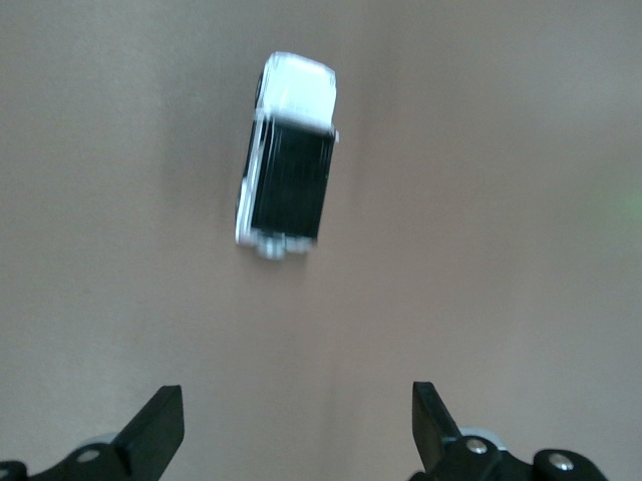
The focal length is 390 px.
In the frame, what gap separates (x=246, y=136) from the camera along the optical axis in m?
0.27

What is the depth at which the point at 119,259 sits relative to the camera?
251mm

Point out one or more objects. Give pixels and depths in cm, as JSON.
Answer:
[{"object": "white jeep toy", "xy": [289, 165], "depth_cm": 23.4}]

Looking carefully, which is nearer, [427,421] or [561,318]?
[427,421]

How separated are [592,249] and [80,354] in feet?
1.51

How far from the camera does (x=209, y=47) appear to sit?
258 mm

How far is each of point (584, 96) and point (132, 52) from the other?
15.54 inches

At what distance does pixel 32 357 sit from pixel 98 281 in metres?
0.06

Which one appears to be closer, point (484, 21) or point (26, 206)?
point (26, 206)

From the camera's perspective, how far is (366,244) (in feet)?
1.01

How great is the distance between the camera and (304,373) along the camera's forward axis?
0.30m

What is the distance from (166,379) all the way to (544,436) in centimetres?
37.1

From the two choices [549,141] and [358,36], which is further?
[549,141]

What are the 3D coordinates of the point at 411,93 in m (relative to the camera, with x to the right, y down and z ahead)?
(0.070, -0.121, 0.311)

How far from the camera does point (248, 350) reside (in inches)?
11.18

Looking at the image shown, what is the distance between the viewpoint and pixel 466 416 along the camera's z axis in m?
0.36

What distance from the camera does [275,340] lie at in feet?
0.95

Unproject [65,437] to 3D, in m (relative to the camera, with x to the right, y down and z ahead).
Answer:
(-0.167, 0.125, 0.249)
